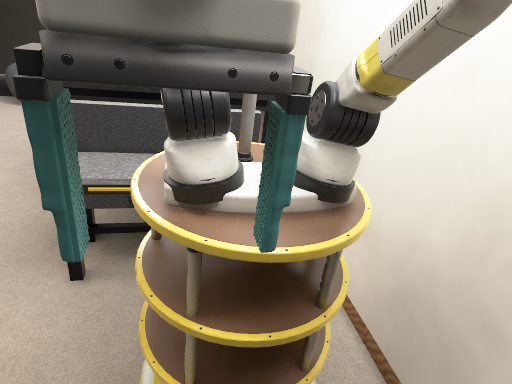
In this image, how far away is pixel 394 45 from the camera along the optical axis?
0.530 metres

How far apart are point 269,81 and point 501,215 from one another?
0.990 metres

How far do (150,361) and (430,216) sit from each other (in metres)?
0.971

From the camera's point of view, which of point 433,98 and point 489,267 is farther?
point 433,98

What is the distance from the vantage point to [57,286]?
1.654 m

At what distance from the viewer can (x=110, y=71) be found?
0.497 feet

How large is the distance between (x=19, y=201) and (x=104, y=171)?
1.055 m

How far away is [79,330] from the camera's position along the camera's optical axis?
145.3cm

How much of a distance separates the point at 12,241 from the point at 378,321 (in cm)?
194.4

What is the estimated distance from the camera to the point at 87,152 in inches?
71.60

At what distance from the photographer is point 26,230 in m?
2.007

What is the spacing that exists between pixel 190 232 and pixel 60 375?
1.071 meters

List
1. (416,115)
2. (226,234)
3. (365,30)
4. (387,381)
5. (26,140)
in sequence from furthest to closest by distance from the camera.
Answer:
1. (26,140)
2. (365,30)
3. (387,381)
4. (416,115)
5. (226,234)

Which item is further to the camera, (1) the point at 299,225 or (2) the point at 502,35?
(2) the point at 502,35

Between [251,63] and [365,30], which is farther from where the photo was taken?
[365,30]

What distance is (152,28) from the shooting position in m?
0.147

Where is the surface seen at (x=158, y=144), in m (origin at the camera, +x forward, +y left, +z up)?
(1.885, 0.535, 0.261)

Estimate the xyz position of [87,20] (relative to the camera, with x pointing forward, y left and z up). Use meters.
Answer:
(0.140, 0.069, 0.070)

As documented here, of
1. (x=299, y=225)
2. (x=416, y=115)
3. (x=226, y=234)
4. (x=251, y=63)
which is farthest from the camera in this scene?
(x=416, y=115)

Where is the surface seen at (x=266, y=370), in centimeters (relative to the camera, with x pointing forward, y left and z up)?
(90.1, -2.8, -46.9)

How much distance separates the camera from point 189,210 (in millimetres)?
697

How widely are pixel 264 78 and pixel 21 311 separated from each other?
5.856 ft

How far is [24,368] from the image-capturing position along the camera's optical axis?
1.282 m
